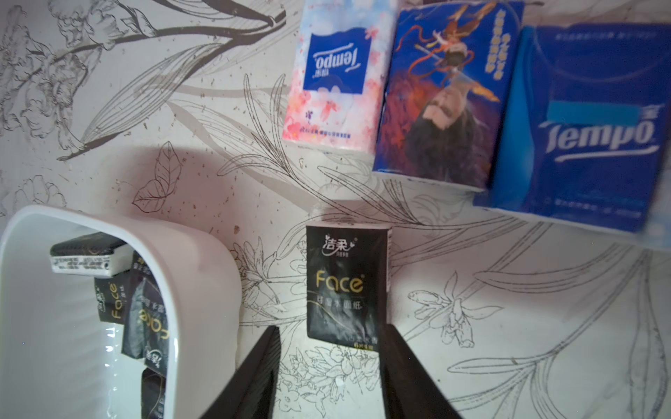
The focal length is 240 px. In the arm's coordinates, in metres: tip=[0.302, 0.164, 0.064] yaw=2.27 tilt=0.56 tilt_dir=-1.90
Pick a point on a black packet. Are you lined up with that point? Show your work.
Black packet: at (348, 249)
Where the gripper would land: (350, 307)
Gap right in the image ≈ 0.000 m
Gap up in the image ≈ 0.029 m
Image right, in the arm's axes = (cos(yaw), sin(yaw)) = (cos(2.27), sin(2.27)) = (-0.644, 0.765)
Image up, in the arm's axes = (-sin(yaw), cos(yaw)) = (-0.765, -0.644)
Move = gap right · image right + gap up · image up = 0.000 · (-0.644, 0.765) + 0.029 · (-0.765, -0.644) = (-0.022, -0.019) m
Goal = tip + move = (0.302, 0.164) + (-0.022, -0.019) = (0.280, 0.145) m
Distance to move = √((-0.022)² + (-0.019)²) = 0.029 m
Lined up (within 0.02 m)? 0.029 ≥ 0.02, so no
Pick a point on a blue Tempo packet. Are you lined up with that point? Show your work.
Blue Tempo packet: at (585, 127)
Where the gripper would land: (350, 307)
Gap right in the image ≈ 0.095 m
Gap up in the image ≈ 0.079 m
Image right, in the arm's axes = (cos(yaw), sin(yaw)) = (cos(2.27), sin(2.27)) = (-0.644, 0.765)
Image up, in the arm's axes = (-sin(yaw), cos(yaw)) = (-0.765, -0.644)
Move = gap right · image right + gap up · image up = 0.095 · (-0.644, 0.765) + 0.079 · (-0.765, -0.644) = (-0.122, 0.022) m
Goal = tip + move = (0.302, 0.164) + (-0.122, 0.022) = (0.180, 0.186) m
Distance to move = √((-0.122)² + 0.022²) = 0.124 m
Lined up (within 0.02 m)? 0.124 ≥ 0.02, so no
